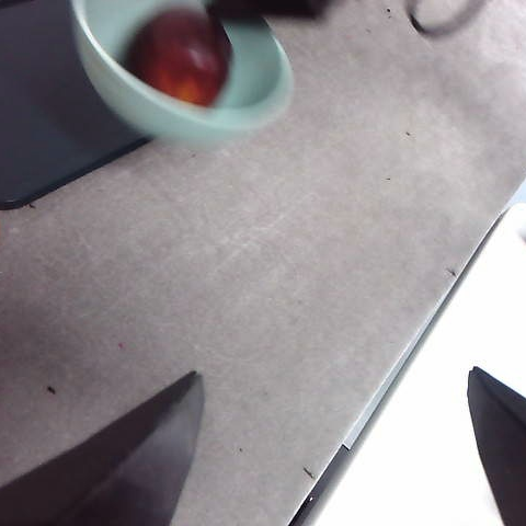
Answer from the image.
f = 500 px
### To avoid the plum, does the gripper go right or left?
right

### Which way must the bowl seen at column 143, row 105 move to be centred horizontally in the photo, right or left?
right

